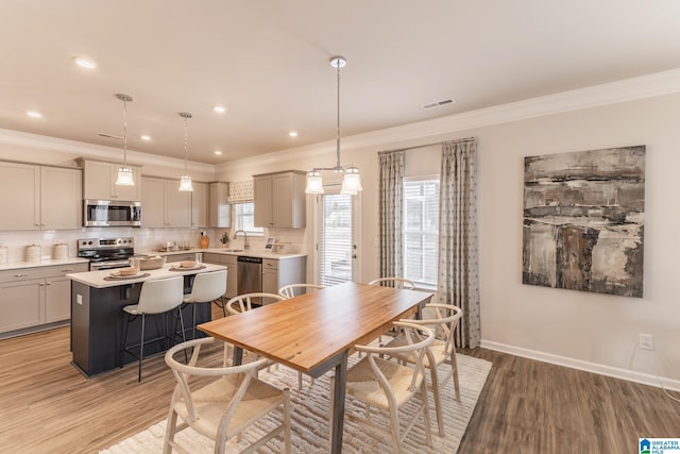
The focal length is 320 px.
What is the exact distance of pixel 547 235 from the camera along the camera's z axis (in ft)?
10.8

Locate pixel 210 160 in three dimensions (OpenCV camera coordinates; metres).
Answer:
(-2.64, -1.37, 6.46)

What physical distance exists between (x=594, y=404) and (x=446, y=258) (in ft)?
5.95

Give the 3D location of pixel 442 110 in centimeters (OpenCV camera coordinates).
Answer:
(118, -134, 363)

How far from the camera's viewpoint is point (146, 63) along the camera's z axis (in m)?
2.54

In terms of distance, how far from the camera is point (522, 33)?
2.16m

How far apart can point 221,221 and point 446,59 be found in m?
5.36

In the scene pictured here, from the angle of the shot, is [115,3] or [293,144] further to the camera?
[293,144]

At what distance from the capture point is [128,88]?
118 inches

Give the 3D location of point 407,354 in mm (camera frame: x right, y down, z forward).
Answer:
(512, 967, 2398)

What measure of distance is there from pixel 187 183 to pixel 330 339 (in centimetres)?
261

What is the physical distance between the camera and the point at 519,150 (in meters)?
3.46

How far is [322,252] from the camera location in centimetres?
514

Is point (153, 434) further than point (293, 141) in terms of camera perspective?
No

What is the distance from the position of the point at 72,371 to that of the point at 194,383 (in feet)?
4.29

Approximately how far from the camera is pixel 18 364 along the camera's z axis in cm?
327

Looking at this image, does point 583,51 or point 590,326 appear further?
point 590,326

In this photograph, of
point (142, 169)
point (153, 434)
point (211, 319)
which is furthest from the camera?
point (142, 169)

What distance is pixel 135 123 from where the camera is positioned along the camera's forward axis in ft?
13.3

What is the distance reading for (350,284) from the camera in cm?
348

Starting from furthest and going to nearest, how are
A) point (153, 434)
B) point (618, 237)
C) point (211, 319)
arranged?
point (211, 319), point (618, 237), point (153, 434)

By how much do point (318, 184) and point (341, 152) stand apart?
8.08ft

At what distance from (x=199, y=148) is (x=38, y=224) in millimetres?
2467
